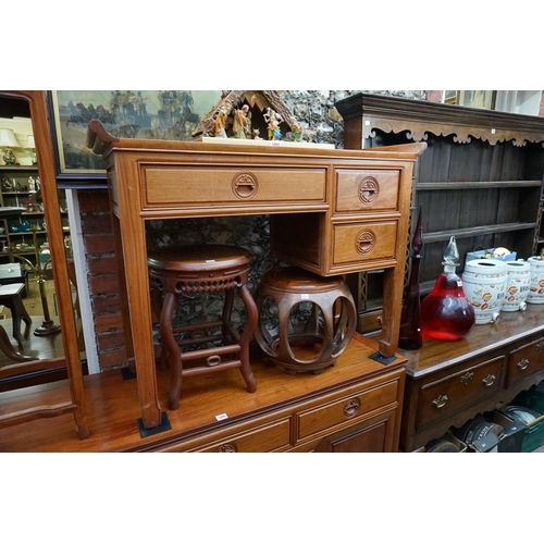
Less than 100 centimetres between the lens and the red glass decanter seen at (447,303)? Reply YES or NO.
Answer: NO.
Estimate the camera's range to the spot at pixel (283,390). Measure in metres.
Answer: Around 1.531 metres.
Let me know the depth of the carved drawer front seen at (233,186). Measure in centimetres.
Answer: Around 130.2 centimetres.
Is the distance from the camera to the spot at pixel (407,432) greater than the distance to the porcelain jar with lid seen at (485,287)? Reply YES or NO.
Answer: NO.
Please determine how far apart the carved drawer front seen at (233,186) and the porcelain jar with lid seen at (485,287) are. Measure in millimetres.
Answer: Around 1394 millimetres.
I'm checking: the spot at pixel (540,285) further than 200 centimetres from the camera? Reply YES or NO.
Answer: YES.
